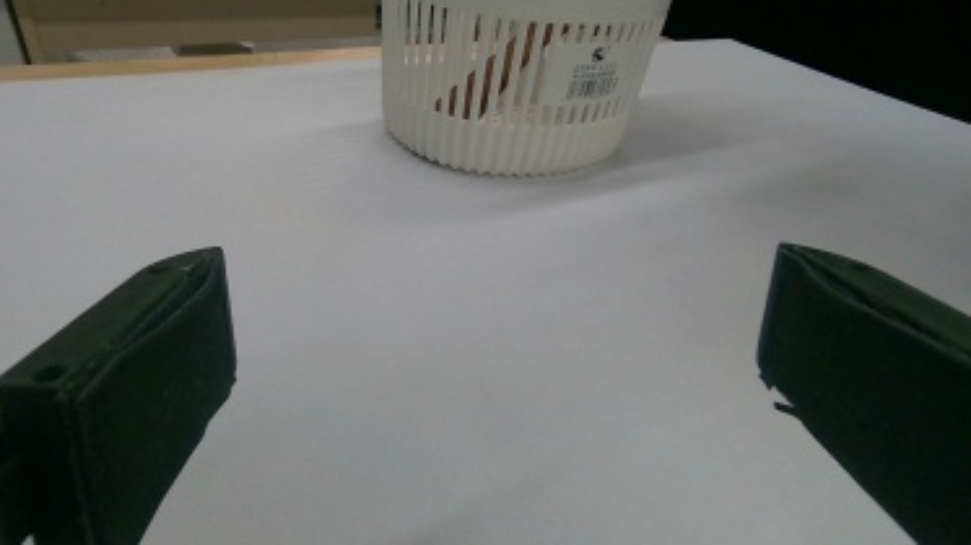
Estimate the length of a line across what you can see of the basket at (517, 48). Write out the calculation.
Physical size ≈ 13.7 cm
Opposite edges: (383, 32), (637, 88)
Size in the image = √((637 - 383)² + (88 - 32)²) = 260 px
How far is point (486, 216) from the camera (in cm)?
26.9
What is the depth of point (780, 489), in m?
0.161
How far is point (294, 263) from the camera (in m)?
0.226
